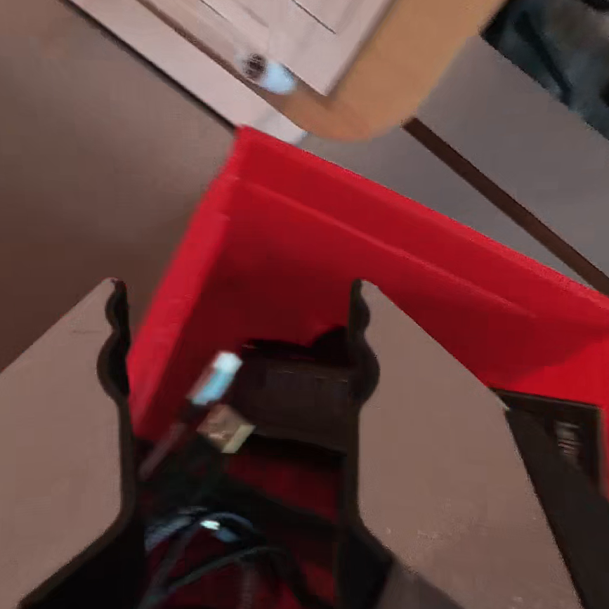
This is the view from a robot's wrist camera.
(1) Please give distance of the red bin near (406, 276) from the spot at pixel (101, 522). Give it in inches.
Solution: 9.6
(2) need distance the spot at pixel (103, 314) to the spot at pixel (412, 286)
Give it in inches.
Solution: 8.3
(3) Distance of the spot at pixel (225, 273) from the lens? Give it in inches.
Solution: 12.6
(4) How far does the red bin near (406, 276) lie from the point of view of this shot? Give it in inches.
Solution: 11.7
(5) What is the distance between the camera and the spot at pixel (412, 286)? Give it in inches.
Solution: 11.9
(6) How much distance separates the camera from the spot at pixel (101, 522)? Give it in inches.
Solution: 2.7
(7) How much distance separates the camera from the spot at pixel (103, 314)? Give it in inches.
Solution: 4.4
